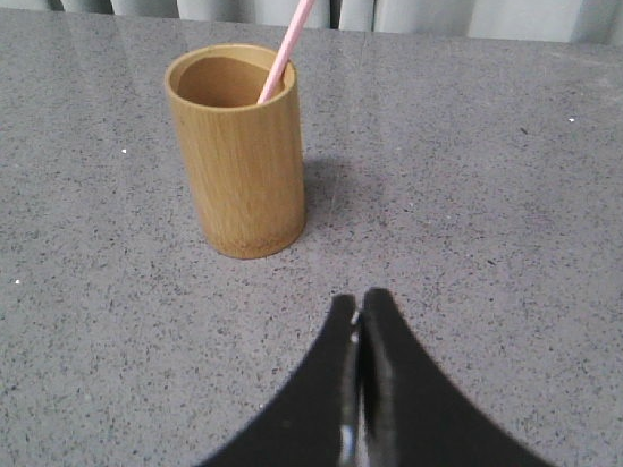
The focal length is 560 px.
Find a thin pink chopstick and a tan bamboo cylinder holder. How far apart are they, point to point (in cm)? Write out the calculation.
Thin pink chopstick: at (304, 9), depth ≈ 34.2 cm
Tan bamboo cylinder holder: at (236, 155), depth ≈ 33.5 cm
Difference in the image plane ≈ 9.8 cm
Depth difference = 34.2 - 33.5 = 0.7 cm
Straight-line distance = √(difference in the image plane² + depth difference²) = √(9.8² + 0.7²) = 9.8 cm
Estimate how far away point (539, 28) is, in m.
0.673
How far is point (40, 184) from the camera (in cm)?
45.8
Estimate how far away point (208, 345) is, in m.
0.349
